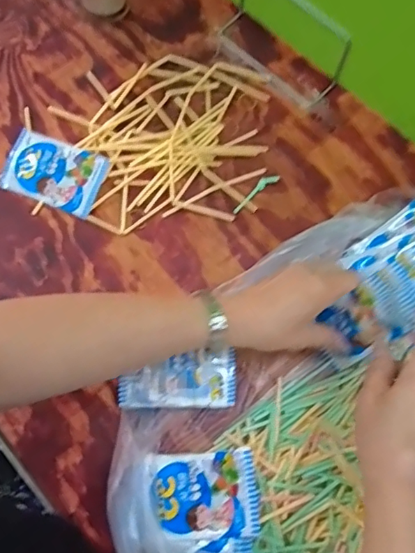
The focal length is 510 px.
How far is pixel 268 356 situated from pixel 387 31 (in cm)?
74.2

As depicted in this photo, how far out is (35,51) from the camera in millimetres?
598

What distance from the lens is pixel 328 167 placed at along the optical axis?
56.6cm

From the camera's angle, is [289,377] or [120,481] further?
[289,377]

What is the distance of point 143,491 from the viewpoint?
44.0cm

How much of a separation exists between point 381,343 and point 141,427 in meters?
0.229

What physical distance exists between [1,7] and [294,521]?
2.111 feet

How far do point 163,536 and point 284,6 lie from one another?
787mm

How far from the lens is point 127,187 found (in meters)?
0.543

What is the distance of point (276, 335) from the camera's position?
1.406 feet

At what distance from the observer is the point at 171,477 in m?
0.448

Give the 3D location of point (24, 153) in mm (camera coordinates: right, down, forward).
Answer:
(-196, -131, 547)

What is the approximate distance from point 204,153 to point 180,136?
0.103 ft

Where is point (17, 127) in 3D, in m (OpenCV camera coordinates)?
(-0.212, -0.166, 0.572)

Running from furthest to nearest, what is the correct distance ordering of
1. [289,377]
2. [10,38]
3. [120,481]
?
1. [10,38]
2. [289,377]
3. [120,481]

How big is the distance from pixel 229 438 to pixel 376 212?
0.275 metres

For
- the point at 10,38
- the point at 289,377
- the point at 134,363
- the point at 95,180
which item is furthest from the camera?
the point at 10,38

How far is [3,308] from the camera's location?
350 millimetres

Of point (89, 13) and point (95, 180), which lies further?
point (89, 13)

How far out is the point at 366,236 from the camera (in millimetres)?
524

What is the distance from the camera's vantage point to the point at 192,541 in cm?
43.1

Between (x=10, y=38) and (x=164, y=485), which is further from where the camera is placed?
(x=10, y=38)

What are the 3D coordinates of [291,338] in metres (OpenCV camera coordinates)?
(0.072, 0.053, 0.435)
